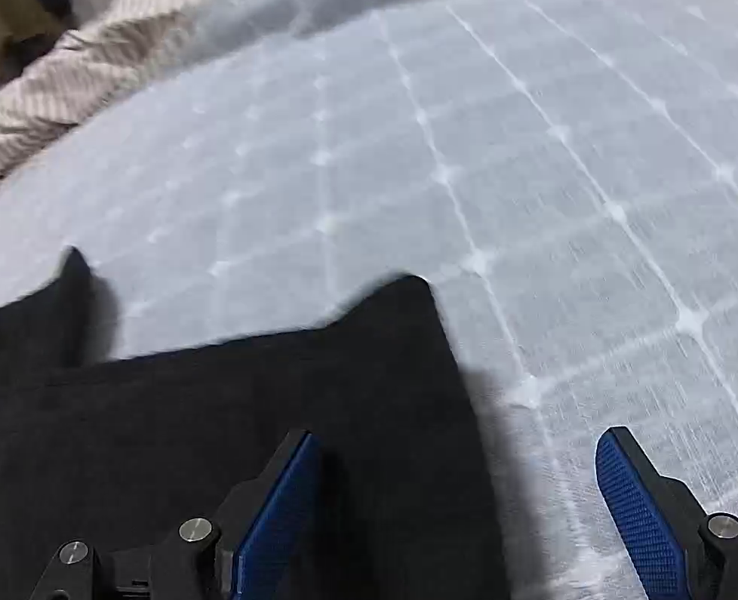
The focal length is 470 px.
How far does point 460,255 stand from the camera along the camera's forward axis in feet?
0.703

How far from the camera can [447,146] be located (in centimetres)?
26.9

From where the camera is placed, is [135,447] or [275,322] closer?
[135,447]

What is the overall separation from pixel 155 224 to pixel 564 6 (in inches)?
16.14

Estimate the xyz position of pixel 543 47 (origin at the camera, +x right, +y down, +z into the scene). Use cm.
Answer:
(12.8, -20.1, 31.0)

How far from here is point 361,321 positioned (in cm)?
19.4

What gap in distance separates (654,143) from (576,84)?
8.2cm

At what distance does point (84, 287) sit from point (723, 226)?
40.2cm

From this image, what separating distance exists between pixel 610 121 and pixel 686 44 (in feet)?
0.474

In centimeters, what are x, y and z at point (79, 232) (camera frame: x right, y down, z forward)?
(-29.6, -6.7, 40.2)

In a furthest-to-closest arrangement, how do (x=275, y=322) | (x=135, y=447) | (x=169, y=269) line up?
1. (x=169, y=269)
2. (x=275, y=322)
3. (x=135, y=447)

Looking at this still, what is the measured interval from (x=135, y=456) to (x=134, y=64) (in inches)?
27.10

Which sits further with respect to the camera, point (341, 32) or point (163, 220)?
point (341, 32)

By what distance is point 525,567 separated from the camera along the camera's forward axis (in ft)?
0.419

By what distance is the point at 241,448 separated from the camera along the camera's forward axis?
170mm

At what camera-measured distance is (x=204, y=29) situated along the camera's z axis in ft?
1.748

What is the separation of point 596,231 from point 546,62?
7.04 inches

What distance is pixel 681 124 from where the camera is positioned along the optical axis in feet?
0.709

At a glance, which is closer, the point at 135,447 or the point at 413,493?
the point at 413,493

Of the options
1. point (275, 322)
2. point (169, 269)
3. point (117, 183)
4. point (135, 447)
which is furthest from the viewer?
point (117, 183)

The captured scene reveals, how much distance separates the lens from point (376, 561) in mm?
129

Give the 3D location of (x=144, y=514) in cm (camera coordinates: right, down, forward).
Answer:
(-9.9, 8.7, 16.6)

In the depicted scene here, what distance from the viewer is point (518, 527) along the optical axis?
13.7 centimetres
